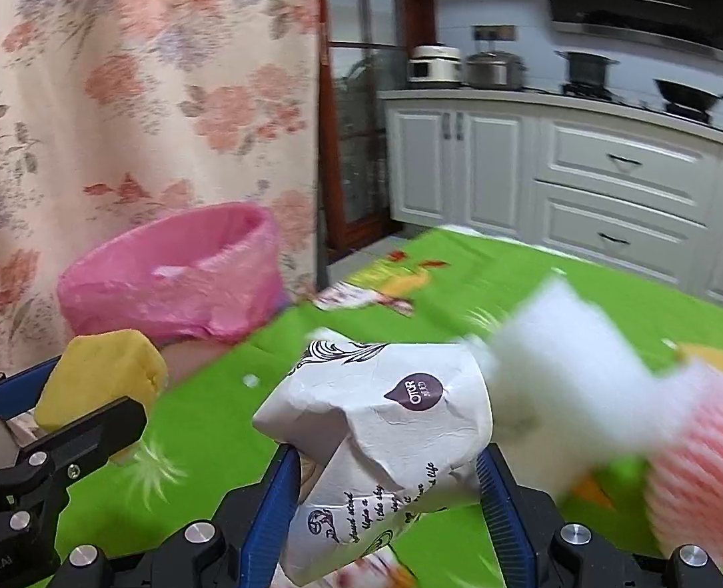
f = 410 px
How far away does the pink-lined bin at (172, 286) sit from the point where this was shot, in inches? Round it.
11 inches
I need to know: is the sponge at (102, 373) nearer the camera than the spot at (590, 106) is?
Yes
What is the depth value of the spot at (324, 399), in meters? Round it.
0.11 meters
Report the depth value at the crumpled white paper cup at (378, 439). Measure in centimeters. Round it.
10 centimeters
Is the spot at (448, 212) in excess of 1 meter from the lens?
Yes
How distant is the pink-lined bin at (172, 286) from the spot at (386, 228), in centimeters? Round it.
205 centimeters
